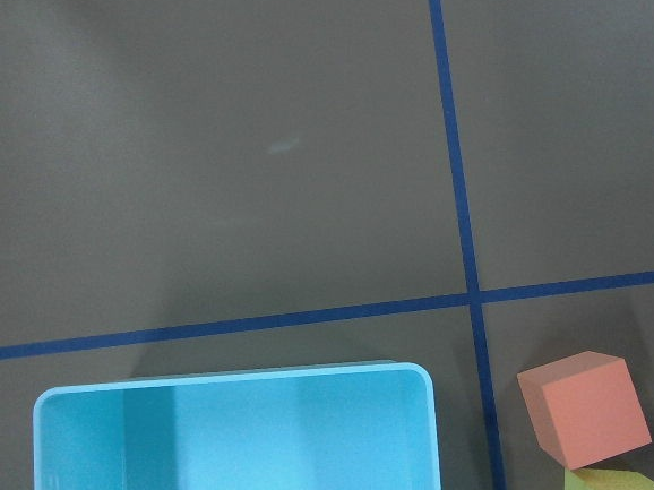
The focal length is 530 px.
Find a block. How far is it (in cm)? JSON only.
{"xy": [582, 401], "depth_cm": 36.4}
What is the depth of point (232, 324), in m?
0.423
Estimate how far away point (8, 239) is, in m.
0.426
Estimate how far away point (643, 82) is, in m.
0.446
